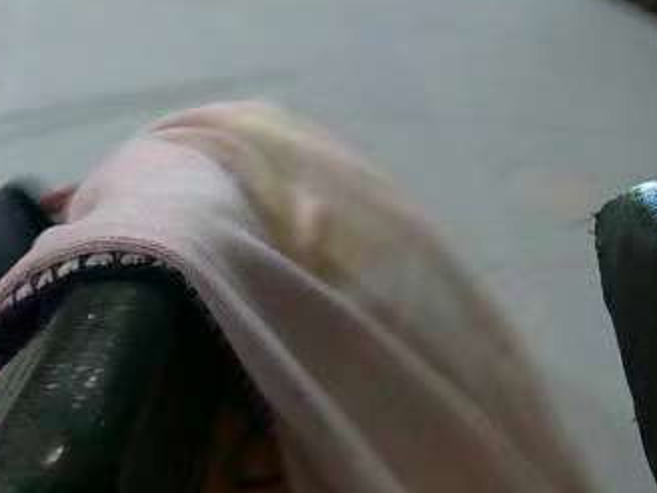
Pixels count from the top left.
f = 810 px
Operator: depth from camera for point (635, 253)
Robot: 3.6 in
Operator: how far is point (459, 179) from point (63, 105) in real life
Robot: 7.4 in
Operator: Estimate the distance between the camera and point (641, 381).
Robot: 3.6 in
Operator: Is the distance from the camera to point (73, 289) greater than the distance to point (113, 165)? Return a boolean.
Robot: false
Operator: Distance from camera: which is greater, point (63, 105) or point (459, 179)?
Robot: point (459, 179)
Operator: I'd like the distance from the camera to point (99, 13).
Robot: 15.5 in
